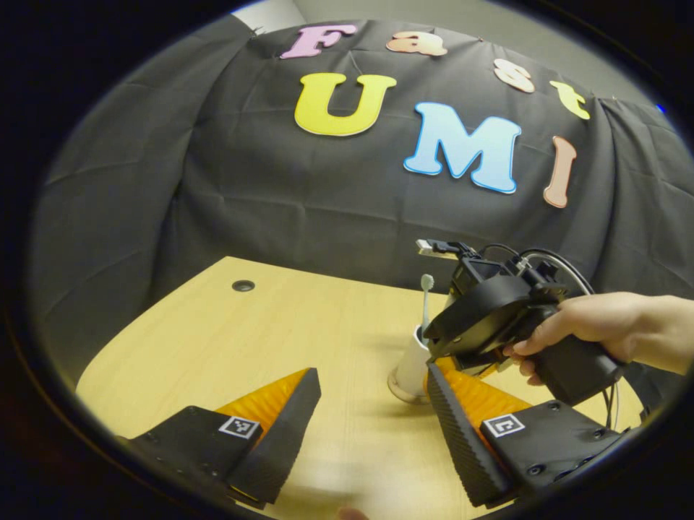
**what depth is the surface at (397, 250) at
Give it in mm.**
The surface at (397, 250) has a depth from the camera of 791 millimeters.

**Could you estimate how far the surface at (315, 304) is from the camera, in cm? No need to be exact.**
The surface at (315, 304) is at a depth of 57 centimeters.

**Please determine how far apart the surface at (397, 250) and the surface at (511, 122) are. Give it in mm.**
The 3D distance between the surface at (397, 250) and the surface at (511, 122) comes to 757 millimeters.

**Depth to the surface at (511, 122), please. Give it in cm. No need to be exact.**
The distance from the camera to the surface at (511, 122) is 56 centimeters.

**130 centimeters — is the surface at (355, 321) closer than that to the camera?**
yes

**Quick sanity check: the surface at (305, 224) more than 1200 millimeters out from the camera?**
no

